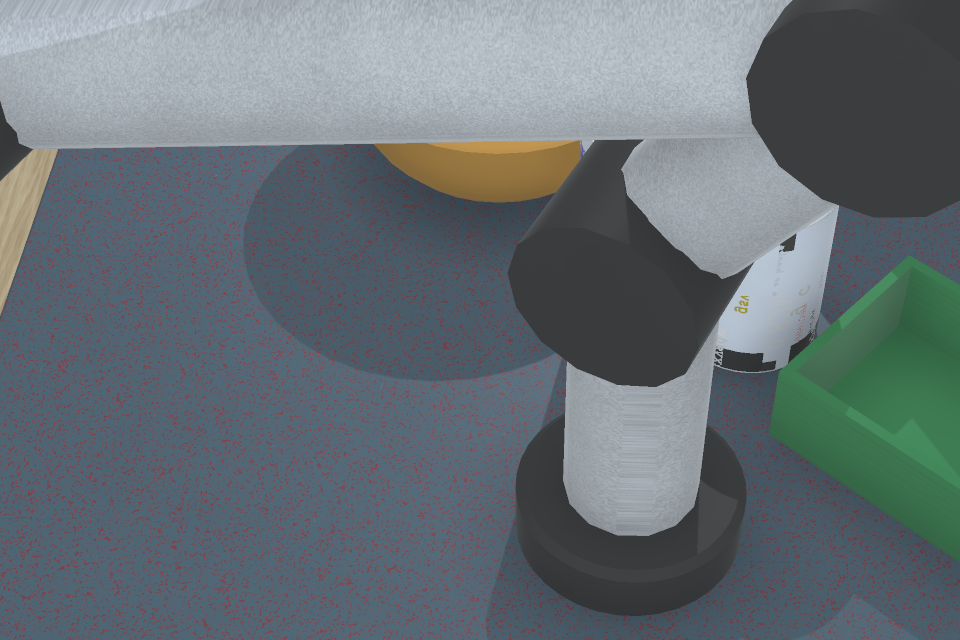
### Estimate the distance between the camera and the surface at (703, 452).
Around 87.8 cm

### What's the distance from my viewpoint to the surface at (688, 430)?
Around 80.1 cm

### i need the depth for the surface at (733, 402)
Around 94.4 cm

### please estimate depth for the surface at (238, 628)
Around 85.6 cm

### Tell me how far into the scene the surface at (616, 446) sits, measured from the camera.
Around 80.0 cm

